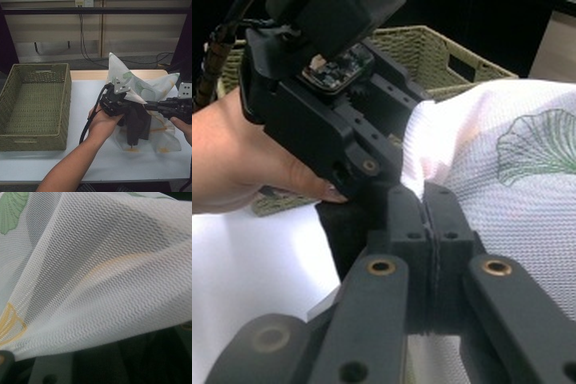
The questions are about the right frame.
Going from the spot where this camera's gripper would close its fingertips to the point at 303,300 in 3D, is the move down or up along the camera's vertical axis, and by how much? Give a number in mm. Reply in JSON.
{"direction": "down", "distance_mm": 97}

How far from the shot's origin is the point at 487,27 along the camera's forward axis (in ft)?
4.011

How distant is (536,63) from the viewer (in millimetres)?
1548

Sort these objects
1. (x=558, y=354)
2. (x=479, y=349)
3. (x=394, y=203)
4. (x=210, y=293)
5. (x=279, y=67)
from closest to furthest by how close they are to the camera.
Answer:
(x=558, y=354) < (x=479, y=349) < (x=394, y=203) < (x=279, y=67) < (x=210, y=293)

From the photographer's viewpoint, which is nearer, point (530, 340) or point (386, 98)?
point (530, 340)

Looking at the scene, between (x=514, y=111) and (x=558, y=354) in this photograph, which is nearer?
(x=558, y=354)

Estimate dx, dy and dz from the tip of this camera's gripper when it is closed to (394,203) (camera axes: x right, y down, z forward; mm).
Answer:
(-7, -3, -12)

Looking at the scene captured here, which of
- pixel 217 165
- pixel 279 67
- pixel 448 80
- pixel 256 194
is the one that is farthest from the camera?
pixel 448 80

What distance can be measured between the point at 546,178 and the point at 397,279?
9.9 centimetres

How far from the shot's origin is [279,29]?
15.6 cm

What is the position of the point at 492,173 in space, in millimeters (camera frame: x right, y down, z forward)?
(46, -8, 148)

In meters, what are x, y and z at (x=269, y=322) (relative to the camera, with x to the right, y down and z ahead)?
(-0.019, 0.021, 0.057)

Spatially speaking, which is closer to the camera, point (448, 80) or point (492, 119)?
point (492, 119)

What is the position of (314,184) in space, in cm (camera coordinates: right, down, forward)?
(-3.4, -0.3, 16.9)

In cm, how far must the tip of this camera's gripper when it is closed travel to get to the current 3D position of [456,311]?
3.8

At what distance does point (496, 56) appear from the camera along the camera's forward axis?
132.5 cm

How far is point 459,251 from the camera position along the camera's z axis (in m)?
0.081

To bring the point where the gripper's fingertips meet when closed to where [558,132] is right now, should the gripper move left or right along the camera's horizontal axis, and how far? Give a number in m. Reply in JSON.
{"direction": "right", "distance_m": 0.068}

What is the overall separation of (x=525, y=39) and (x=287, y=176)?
144.1 cm

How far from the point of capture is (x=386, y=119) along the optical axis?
0.187 meters

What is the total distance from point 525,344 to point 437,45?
0.652 meters

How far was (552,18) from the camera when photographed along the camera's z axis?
4.668 feet

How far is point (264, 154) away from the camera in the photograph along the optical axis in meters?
0.168

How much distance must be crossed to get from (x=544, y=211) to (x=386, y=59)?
0.113 m

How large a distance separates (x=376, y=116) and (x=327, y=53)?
5.3 centimetres

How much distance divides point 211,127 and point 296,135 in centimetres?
5.8

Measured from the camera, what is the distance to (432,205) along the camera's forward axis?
0.322 ft
